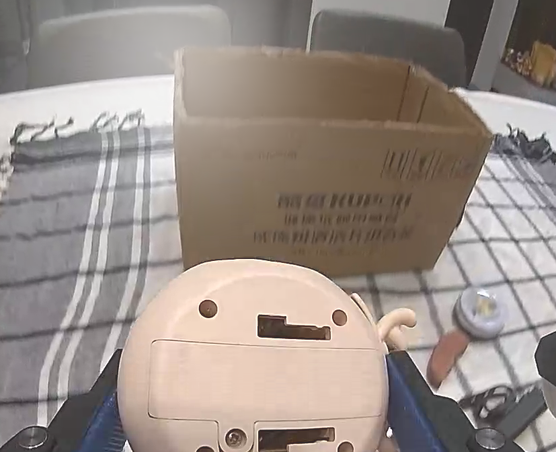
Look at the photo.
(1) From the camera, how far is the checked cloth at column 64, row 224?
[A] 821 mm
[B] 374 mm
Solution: [B] 374 mm
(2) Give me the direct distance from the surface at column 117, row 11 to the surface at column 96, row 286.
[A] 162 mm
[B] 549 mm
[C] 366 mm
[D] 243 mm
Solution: [B] 549 mm
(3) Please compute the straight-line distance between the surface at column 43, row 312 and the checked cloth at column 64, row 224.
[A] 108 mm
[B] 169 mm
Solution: [A] 108 mm
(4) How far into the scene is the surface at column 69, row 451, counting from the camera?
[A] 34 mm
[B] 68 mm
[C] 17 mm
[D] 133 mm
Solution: [B] 68 mm
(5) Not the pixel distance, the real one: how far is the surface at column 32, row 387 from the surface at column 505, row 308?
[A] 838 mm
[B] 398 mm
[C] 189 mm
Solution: [B] 398 mm
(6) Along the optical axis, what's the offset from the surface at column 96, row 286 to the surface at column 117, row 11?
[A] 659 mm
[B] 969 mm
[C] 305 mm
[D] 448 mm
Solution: [C] 305 mm
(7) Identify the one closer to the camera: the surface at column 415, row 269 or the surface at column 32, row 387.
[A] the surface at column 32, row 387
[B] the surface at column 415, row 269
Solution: [A] the surface at column 32, row 387
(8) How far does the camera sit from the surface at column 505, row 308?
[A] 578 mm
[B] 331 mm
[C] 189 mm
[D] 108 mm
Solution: [B] 331 mm
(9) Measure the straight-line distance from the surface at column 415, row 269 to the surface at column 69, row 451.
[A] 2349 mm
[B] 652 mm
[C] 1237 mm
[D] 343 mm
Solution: [D] 343 mm
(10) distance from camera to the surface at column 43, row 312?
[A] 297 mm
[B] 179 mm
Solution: [A] 297 mm
